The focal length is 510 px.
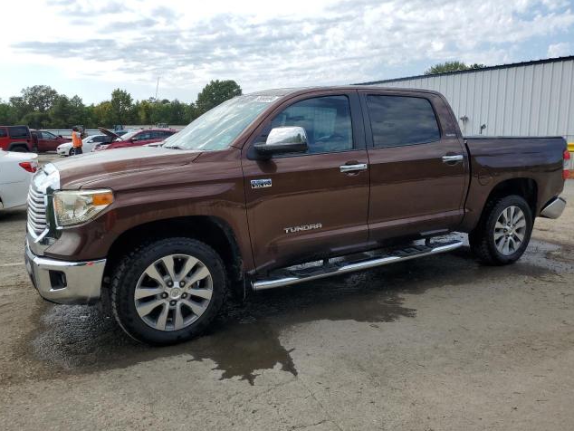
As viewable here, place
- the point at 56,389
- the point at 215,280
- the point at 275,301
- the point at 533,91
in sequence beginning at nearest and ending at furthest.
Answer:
the point at 56,389, the point at 215,280, the point at 275,301, the point at 533,91

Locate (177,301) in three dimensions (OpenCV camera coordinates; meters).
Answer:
(-0.78, 0.61, 3.62)

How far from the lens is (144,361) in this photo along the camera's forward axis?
3428 millimetres

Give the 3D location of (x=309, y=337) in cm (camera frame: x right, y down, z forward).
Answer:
(17, 91, 380)

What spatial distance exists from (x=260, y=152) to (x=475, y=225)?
2.70 m

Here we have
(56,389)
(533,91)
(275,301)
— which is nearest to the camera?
(56,389)

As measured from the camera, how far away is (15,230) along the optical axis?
784cm

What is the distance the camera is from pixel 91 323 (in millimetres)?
4103

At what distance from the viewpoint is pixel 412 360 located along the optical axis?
11.2ft

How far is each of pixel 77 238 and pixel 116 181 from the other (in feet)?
1.47

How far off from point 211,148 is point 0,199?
581 cm

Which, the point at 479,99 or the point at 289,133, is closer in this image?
the point at 289,133

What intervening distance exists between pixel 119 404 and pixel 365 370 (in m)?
1.51

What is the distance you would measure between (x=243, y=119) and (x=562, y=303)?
3.22 metres

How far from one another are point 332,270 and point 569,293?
92.2 inches

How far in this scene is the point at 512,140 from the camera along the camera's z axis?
545cm

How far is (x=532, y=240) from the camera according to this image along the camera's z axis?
274 inches

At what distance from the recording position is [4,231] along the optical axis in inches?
307

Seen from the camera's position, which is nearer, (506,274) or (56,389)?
(56,389)

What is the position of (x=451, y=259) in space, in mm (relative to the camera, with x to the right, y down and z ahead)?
(1944, 519, 6015)

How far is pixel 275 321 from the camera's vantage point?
4.12 m

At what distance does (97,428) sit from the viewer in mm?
2662

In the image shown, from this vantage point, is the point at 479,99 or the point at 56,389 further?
the point at 479,99
